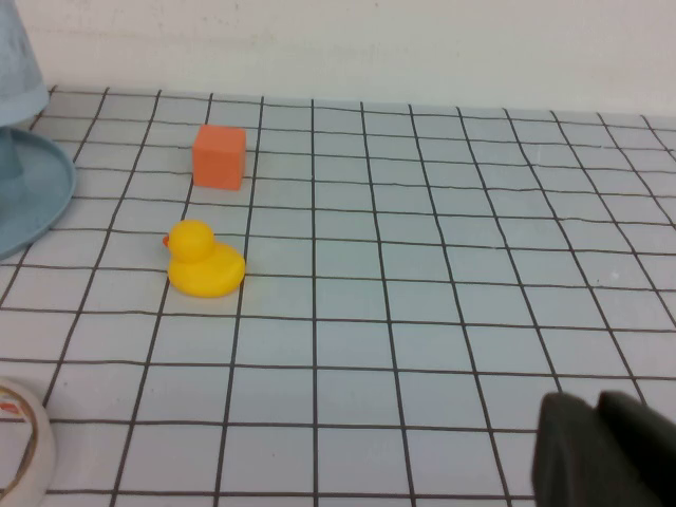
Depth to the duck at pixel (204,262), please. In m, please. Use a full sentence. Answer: The duck at pixel (204,262) is at a depth of 0.386 metres.
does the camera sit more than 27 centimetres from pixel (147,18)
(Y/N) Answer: Y
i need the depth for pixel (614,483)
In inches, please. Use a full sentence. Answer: The distance from the camera to pixel (614,483) is 3.3 inches.
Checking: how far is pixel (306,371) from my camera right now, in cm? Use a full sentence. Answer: Along the camera's viewing axis, pixel (306,371) is 35.9 centimetres out.
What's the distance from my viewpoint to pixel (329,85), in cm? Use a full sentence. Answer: Seen from the camera, pixel (329,85) lies at a depth of 56.7 centimetres.
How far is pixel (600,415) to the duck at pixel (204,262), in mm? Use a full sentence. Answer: The estimated distance from the duck at pixel (204,262) to pixel (600,415) is 308 millimetres.
